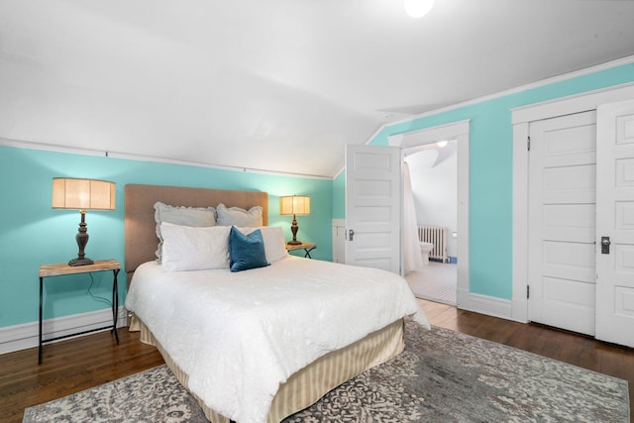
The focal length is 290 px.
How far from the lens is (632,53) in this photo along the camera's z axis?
2.42 metres

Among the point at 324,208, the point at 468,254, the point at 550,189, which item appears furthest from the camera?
the point at 324,208

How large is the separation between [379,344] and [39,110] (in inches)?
127

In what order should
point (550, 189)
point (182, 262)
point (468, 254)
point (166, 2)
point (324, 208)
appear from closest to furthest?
point (166, 2)
point (182, 262)
point (550, 189)
point (468, 254)
point (324, 208)

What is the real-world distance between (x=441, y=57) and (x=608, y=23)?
1103mm

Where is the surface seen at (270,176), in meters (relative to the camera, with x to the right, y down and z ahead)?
(-0.66, -0.50, 4.20)

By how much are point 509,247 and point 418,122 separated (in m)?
1.85

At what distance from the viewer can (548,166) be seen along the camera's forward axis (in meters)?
2.88

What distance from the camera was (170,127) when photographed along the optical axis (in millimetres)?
2943

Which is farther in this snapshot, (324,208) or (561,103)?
(324,208)

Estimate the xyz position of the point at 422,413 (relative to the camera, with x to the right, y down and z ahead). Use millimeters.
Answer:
(579, 1110, 1606)

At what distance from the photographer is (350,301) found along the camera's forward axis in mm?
1824

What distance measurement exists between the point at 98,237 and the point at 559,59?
14.6 ft

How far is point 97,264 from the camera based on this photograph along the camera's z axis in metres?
2.54

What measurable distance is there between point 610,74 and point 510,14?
1340mm

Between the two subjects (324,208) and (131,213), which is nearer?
(131,213)

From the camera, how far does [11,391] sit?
6.01 feet

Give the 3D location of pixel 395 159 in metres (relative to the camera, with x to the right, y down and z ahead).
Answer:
(1.03, -0.68, 3.84)

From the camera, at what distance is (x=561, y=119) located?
9.20 ft

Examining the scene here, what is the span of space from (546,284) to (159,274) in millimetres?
3583

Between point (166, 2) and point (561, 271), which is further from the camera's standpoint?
point (561, 271)

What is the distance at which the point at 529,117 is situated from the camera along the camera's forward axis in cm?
295

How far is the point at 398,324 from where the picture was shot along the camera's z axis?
229cm
